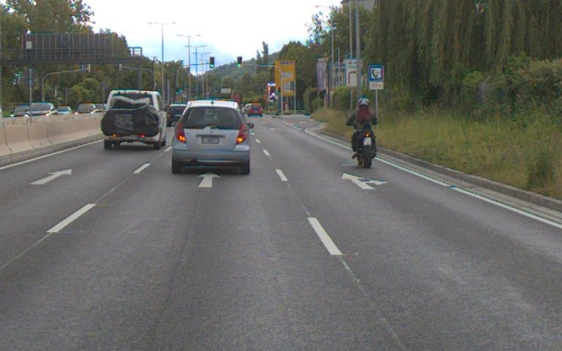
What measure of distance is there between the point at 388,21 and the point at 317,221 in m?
40.8

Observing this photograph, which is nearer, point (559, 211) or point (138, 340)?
point (138, 340)

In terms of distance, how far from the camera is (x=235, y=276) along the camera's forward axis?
1068 cm

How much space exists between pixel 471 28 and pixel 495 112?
49.2 ft

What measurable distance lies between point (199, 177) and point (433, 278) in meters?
16.3

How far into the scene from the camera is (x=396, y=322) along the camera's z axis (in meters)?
8.48

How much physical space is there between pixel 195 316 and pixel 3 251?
432cm

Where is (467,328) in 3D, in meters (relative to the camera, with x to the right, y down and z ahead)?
(1.31, 1.03, 8.27)

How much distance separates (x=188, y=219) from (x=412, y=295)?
280 inches

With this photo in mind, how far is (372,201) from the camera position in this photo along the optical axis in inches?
773

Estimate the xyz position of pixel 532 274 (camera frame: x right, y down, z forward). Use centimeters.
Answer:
(232, 87, 1083)

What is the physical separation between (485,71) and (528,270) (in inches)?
1634

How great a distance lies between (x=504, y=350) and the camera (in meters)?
7.43

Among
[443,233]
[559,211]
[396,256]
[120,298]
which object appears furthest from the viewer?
[559,211]

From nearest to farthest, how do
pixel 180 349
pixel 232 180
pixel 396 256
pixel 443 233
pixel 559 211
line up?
pixel 180 349 < pixel 396 256 < pixel 443 233 < pixel 559 211 < pixel 232 180

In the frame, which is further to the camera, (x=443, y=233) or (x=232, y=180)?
(x=232, y=180)

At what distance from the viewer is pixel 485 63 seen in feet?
170

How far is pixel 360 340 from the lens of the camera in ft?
25.6

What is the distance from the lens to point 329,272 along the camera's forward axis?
36.3 ft

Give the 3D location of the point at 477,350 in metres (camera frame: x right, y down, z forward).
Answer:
(1.25, 1.05, 7.44)

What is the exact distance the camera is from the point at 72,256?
1202 cm

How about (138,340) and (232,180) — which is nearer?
(138,340)

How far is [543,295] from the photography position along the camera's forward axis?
9.74m
